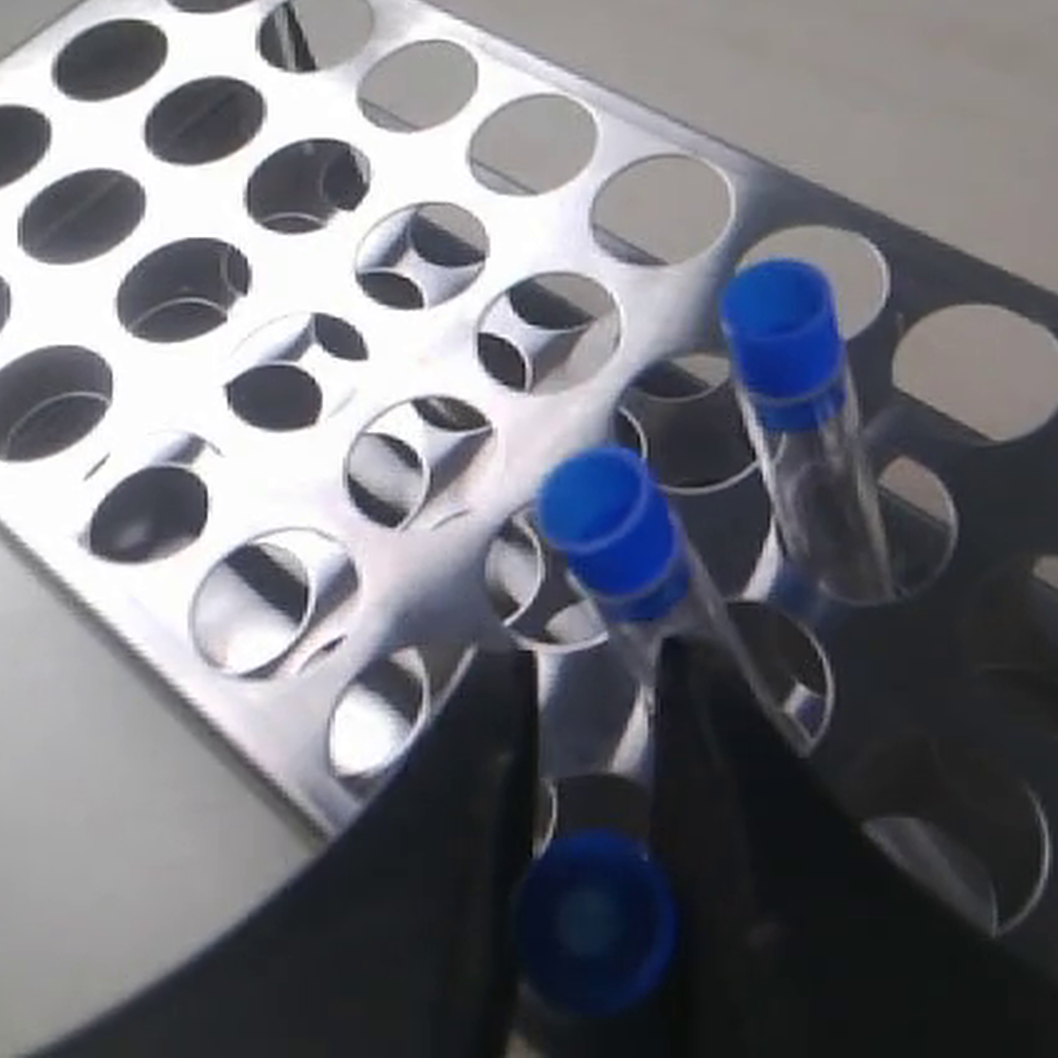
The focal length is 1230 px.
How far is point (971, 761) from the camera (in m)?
0.134
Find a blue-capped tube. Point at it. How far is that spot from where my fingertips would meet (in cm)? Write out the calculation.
Where the fingertips would meet: pixel (599, 734), depth ≈ 12.0 cm
Blue-capped tube: pixel (776, 313), depth ≈ 12.5 cm
Forward = object depth - fingertip depth = 12.5 - 12.0 = 0.5 cm
Right of the fingertips ≈ 1.8 cm
Down from the fingertips ≈ -4.1 cm
Straight-line distance = sqrt(forward^2 + right^2 + down^2) = sqrt(0.5^2 + 1.8^2 + (-4.1)^2) = 4.5 cm
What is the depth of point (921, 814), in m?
0.134
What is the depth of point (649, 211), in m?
0.300
